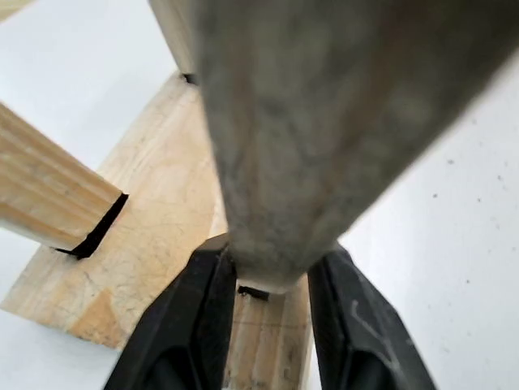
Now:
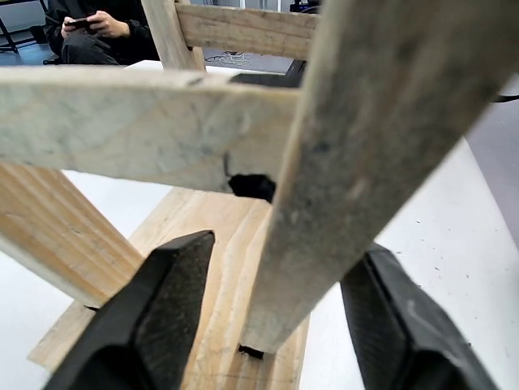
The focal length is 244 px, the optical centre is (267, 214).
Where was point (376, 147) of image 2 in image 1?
moved
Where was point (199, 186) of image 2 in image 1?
moved
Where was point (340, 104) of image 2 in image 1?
moved
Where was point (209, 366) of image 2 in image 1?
hidden
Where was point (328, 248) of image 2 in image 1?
moved
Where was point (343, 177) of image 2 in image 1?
moved
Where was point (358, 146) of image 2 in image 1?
moved
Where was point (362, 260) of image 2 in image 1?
on the gripper
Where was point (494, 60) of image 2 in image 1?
on the gripper
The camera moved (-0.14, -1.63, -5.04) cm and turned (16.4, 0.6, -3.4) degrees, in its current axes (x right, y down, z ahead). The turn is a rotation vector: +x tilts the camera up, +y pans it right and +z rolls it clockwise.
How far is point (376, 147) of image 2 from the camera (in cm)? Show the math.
Same point in image 1: it moved, so can't triangulate
Depth by eye ≈ 3.8 cm
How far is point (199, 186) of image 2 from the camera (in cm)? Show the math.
Same point in image 1: it moved, so can't triangulate
Depth by eye ≈ 5.7 cm
